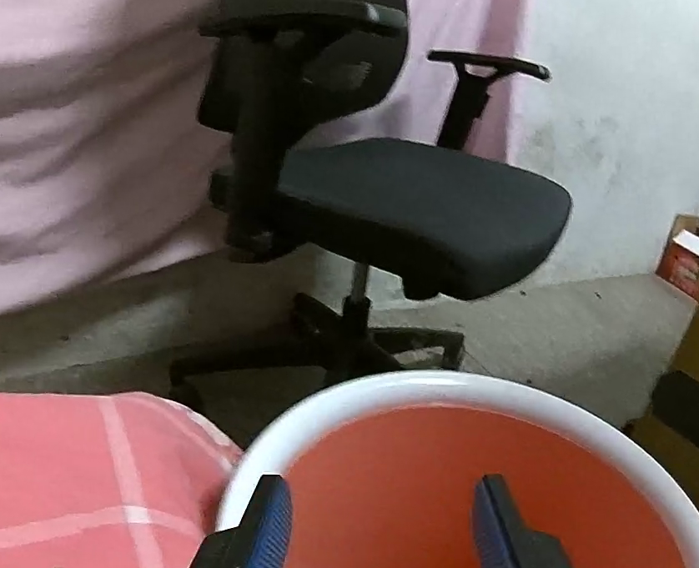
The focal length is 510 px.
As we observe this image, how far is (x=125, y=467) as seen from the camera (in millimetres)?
215

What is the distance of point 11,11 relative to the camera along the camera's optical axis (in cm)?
60.7

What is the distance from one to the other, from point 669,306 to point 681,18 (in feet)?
3.726

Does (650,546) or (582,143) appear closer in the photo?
(650,546)

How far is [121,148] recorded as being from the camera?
2.699 ft

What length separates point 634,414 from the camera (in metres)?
1.126

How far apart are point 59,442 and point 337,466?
0.162m

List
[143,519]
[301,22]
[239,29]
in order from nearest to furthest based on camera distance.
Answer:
[143,519] < [301,22] < [239,29]

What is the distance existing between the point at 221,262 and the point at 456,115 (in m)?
0.570

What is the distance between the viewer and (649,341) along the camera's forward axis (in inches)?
58.06

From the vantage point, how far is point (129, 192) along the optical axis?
0.861 metres

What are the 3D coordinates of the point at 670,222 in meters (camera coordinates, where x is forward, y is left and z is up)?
(1.938, -1.397, 0.320)

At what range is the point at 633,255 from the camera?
1.903 meters

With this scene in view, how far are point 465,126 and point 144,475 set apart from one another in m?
0.867

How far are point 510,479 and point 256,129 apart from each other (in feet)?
1.352

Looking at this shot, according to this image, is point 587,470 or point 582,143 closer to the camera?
point 587,470

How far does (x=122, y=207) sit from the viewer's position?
0.865 metres

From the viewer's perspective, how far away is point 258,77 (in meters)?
0.496

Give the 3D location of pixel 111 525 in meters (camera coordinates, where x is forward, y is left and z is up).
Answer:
(0.183, 0.103, -0.098)

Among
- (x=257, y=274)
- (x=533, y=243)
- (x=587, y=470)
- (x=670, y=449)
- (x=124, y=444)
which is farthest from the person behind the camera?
(x=257, y=274)

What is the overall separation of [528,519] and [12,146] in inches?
35.16

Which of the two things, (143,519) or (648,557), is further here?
(648,557)

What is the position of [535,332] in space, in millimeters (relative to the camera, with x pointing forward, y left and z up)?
(1402, -535, -130)
